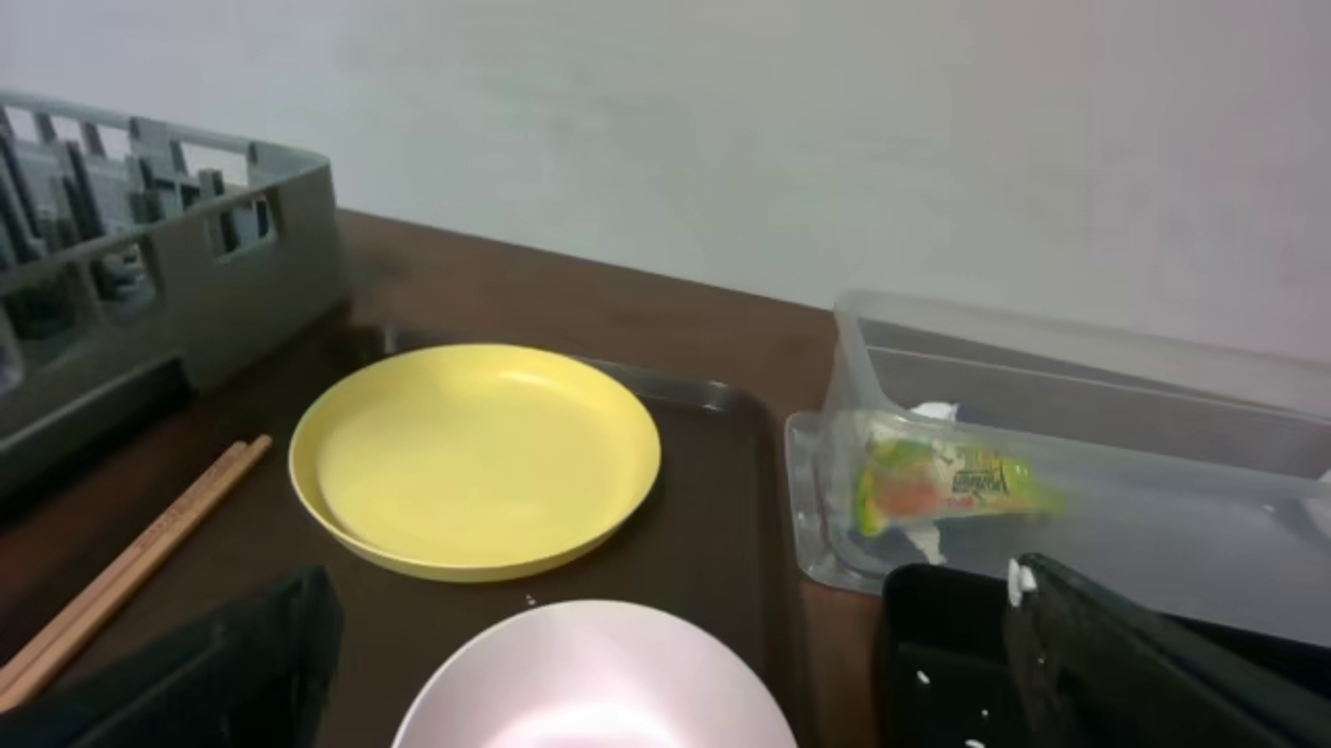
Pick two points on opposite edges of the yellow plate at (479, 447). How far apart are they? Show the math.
Real size: about 17.9 cm
Opposite edges: (290, 463), (658, 463)
Size in the image = 658 - 290 = 368 px
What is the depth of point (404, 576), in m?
0.29
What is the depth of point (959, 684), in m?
0.29
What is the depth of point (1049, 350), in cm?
40.5
